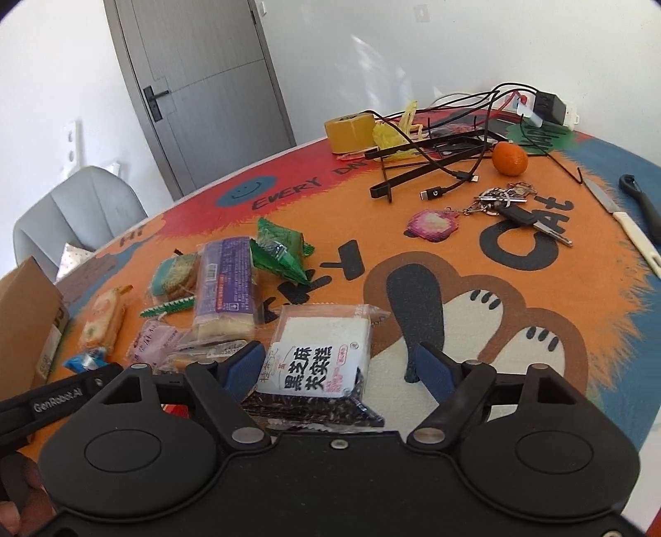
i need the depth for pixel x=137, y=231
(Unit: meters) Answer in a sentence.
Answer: In camera coordinates, pixel x=137, y=231 has a depth of 0.448 meters.
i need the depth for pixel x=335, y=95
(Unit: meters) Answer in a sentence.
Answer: In camera coordinates, pixel x=335, y=95 has a depth of 1.186 meters.
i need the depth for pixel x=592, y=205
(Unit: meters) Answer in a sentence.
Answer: In camera coordinates, pixel x=592, y=205 has a depth of 0.234 meters.
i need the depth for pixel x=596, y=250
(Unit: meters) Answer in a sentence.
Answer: In camera coordinates, pixel x=596, y=250 has a depth of 0.188 meters.
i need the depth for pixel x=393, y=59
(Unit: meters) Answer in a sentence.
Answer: In camera coordinates, pixel x=393, y=59 has a depth of 0.773 meters.
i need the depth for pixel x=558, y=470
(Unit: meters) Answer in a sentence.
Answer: In camera coordinates, pixel x=558, y=470 has a depth of 0.038 meters.
